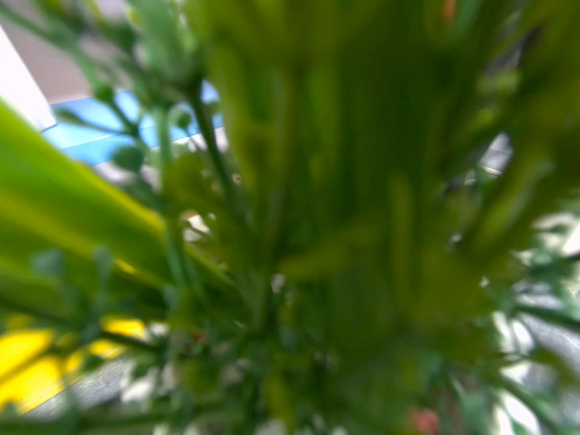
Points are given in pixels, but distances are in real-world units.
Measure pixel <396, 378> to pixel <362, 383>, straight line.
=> 1.3 centimeters
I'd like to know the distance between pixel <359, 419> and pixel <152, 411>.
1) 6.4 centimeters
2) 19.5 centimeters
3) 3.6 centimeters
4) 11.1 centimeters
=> 1) 6.4 centimeters
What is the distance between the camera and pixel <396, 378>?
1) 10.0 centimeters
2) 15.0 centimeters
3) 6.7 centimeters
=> 3) 6.7 centimeters
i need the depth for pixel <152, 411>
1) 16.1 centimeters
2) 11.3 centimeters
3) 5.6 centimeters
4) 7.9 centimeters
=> 4) 7.9 centimeters
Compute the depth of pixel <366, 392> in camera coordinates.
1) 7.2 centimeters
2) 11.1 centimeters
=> 1) 7.2 centimeters
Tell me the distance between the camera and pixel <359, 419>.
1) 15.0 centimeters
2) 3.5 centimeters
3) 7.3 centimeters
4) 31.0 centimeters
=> 3) 7.3 centimeters
